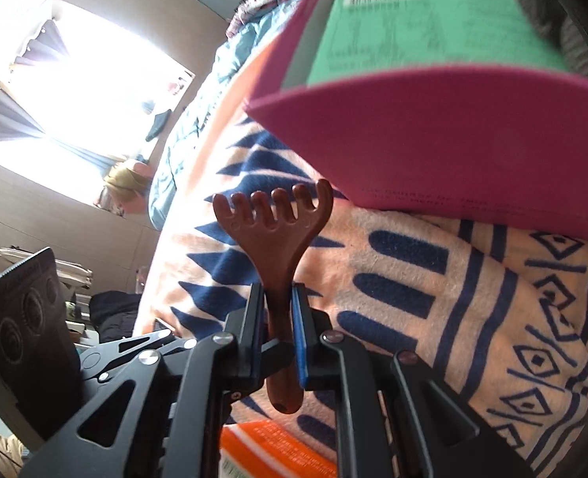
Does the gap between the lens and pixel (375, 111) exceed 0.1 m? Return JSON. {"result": false}
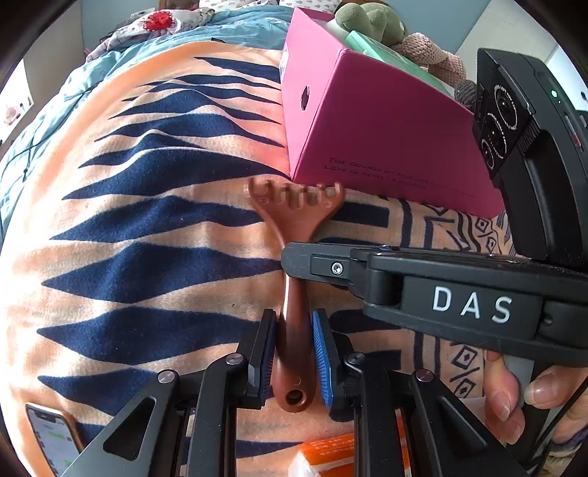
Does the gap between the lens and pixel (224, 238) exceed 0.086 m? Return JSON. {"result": true}
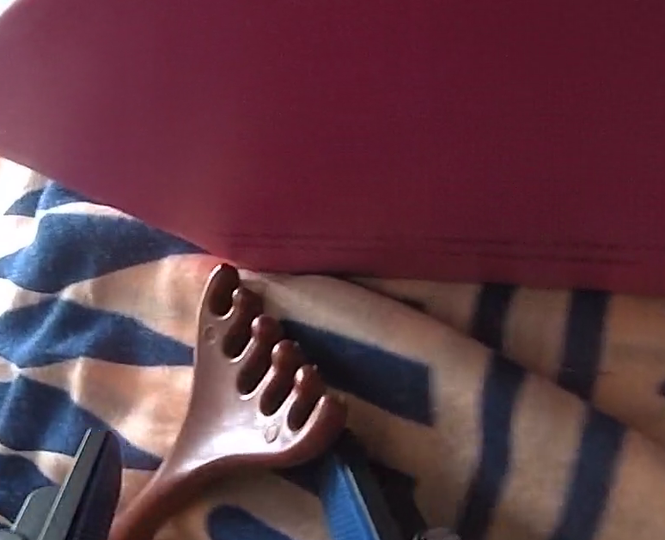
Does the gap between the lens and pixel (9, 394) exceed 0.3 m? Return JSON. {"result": false}
